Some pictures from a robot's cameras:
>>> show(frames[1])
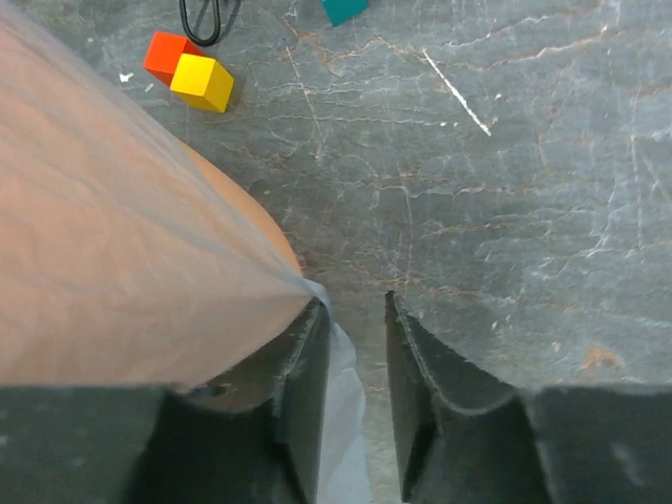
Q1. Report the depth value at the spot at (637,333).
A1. 222 mm

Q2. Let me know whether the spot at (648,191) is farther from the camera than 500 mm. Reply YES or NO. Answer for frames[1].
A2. NO

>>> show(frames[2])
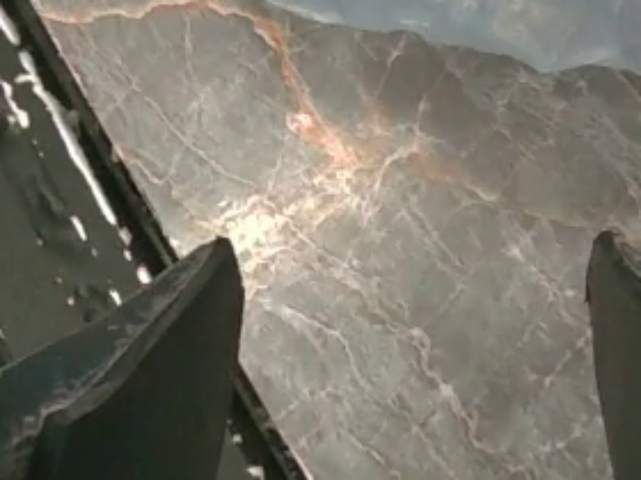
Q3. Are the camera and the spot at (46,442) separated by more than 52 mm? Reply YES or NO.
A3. YES

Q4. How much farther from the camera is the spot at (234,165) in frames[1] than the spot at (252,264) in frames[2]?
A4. 55 mm

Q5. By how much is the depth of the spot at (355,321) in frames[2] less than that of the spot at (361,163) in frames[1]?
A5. 40 mm

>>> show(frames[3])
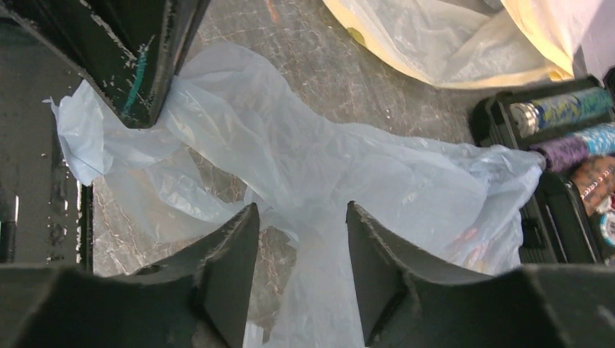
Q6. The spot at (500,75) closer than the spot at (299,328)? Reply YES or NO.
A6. NO

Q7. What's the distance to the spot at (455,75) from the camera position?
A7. 382 mm

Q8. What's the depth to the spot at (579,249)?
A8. 309 mm

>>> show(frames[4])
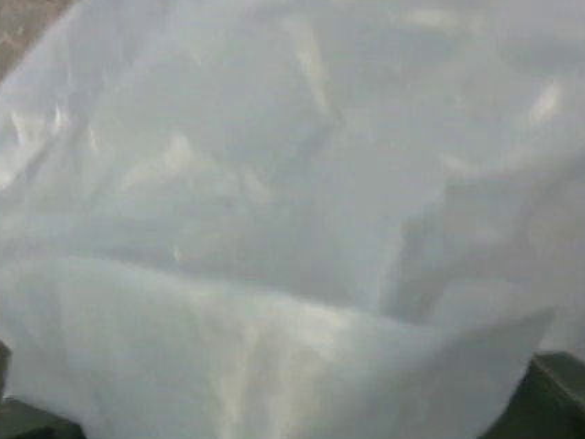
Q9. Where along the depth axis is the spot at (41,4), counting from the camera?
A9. 337 mm

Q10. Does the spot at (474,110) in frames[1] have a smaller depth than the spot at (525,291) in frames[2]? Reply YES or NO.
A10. NO

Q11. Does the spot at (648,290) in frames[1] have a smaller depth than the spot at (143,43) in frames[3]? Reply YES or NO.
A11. NO

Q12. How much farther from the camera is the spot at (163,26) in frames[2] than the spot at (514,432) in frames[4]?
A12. 165 mm

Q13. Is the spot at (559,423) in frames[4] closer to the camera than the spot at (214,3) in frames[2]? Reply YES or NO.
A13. YES

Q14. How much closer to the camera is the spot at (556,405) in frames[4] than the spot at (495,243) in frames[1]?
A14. 170 mm

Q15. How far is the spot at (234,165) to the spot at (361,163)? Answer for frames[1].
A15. 84 mm

